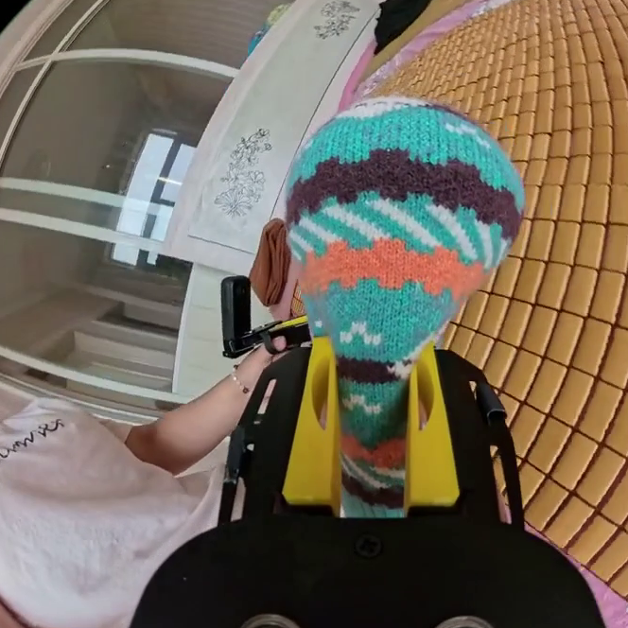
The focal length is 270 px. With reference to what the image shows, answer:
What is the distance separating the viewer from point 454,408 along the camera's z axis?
0.233 ft

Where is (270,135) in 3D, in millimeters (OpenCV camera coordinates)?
(-213, -735, 987)

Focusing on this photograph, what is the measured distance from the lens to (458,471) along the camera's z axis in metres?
0.05

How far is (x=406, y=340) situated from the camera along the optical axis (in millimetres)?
83

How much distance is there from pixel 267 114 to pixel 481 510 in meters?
1.29

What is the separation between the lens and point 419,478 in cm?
5.5

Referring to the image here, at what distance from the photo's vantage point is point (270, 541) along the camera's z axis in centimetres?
4.3

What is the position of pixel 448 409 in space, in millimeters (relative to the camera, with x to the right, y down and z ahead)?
(41, 30, 71)

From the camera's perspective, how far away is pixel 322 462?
0.06 metres

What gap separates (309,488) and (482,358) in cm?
19.8

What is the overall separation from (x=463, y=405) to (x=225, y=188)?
1.18m

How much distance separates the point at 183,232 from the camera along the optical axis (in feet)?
3.46

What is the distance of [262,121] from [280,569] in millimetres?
1277

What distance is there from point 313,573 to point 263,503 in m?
0.02

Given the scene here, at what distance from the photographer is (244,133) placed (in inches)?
38.23

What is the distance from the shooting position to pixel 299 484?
6.0 cm

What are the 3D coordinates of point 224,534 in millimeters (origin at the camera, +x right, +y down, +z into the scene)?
(-22, 47, 45)
